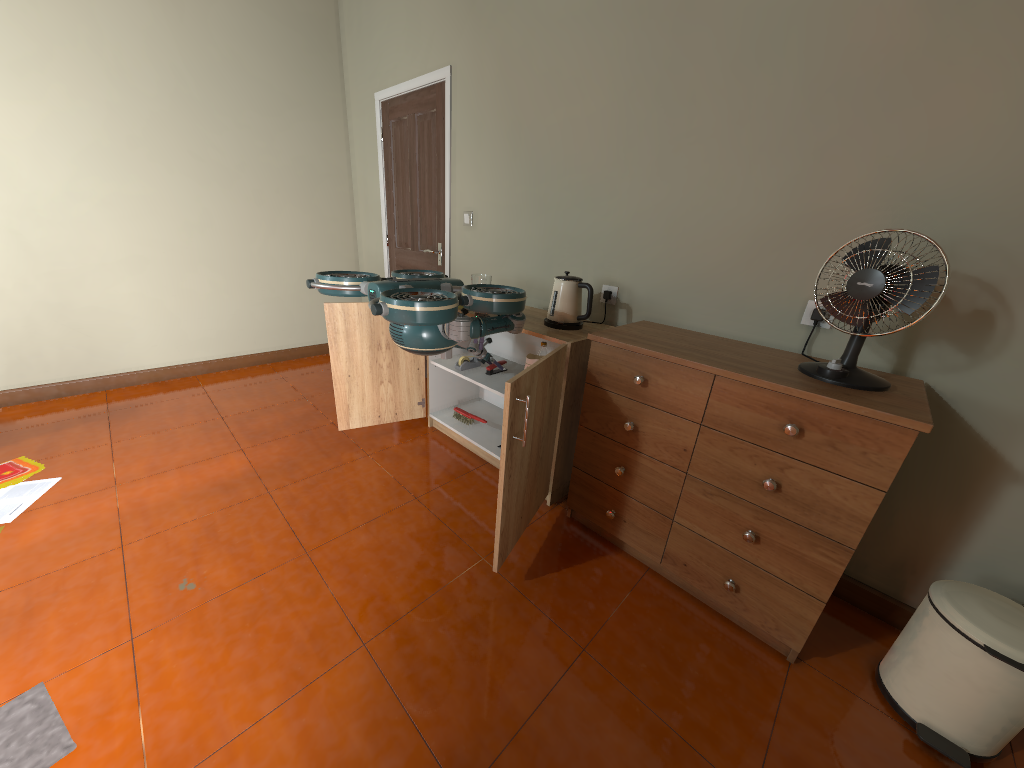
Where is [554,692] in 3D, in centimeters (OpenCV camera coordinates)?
(11.9, 86.6, 105.4)

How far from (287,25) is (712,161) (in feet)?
10.336

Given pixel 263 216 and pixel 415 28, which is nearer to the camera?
pixel 415 28

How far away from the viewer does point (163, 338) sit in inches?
106.07

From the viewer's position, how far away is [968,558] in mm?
1159

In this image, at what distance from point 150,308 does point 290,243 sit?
1.045 metres

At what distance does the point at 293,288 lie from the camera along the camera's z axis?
3189mm

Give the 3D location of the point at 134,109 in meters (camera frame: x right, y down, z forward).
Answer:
(-2.289, -1.665, 2.278)

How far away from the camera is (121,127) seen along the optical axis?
89.11 inches

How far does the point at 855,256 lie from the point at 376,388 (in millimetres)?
2059

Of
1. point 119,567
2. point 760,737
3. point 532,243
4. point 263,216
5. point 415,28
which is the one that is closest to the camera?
point 760,737

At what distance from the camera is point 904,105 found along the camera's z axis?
3.435 feet

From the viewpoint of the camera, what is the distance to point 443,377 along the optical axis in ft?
7.688

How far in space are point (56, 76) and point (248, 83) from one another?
0.950m

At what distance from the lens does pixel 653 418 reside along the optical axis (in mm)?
1291

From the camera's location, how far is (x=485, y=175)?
7.154 ft

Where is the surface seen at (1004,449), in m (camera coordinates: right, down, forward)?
(1.391, 0.185, 1.061)

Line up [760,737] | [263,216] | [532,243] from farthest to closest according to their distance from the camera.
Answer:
[263,216] > [532,243] > [760,737]

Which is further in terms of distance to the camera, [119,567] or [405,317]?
[119,567]

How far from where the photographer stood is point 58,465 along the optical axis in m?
1.803

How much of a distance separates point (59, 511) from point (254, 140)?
101.12 inches

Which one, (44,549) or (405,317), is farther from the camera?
(44,549)

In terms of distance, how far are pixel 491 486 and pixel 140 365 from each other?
2712mm
